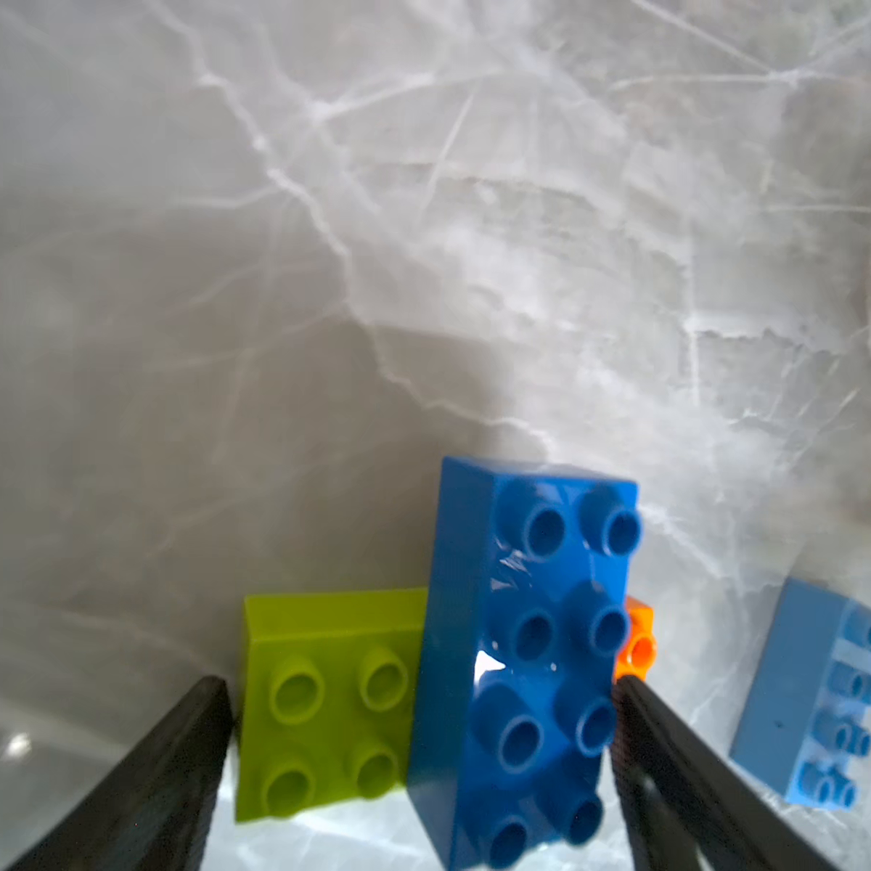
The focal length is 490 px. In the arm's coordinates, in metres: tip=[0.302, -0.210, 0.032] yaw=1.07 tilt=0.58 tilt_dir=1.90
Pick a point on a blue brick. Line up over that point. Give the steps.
Blue brick: pixel (534, 528)
Spot straight below the gripper: (418, 706)
Offset right in the picture ≈ 0.013 m
Offset up in the picture ≈ 0.036 m
Picture right, in the arm's axes = (cos(yaw), sin(yaw)) = (cos(1.07), sin(1.07)) = (0.480, 0.877)
Picture up, in the arm's axes = (-sin(yaw), cos(yaw)) = (-0.877, 0.480)
Move = offset right × picture right + offset up × picture up = 0.013 × (0.480, 0.877) + 0.036 × (-0.877, 0.480) = (-0.025, 0.029) m
New position = tip + move = (0.302, -0.210) + (-0.025, 0.029) = (0.277, -0.181) m
Distance to move = √((-0.025)² + 0.029²) = 0.038 m
Lined up before the move (within 0.02 m)? 0.038 ≥ 0.02, so no
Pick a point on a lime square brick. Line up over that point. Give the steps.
Lime square brick: pixel (331, 645)
Spot straight below the gripper: (418, 706)
Offset right in the picture ≈ -0.017 m
Offset up in the picture ≈ 0.015 m
Picture right, in the arm's axes = (cos(yaw), sin(yaw)) = (cos(1.07), sin(1.07)) = (0.480, 0.877)
Picture up, in the arm's axes = (-sin(yaw), cos(yaw)) = (-0.877, 0.480)
Move = offset right × picture right + offset up × picture up = -0.017 × (0.480, 0.877) + 0.015 × (-0.877, 0.480) = (-0.021, -0.008) m
New position = tip + move = (0.302, -0.210) + (-0.021, -0.008) = (0.281, -0.218) m
Distance to move = √((-0.021)² + (-0.008)²) = 0.022 m
Lined up before the move (within 0.02 m)? 0.022 ≥ 0.02, so no
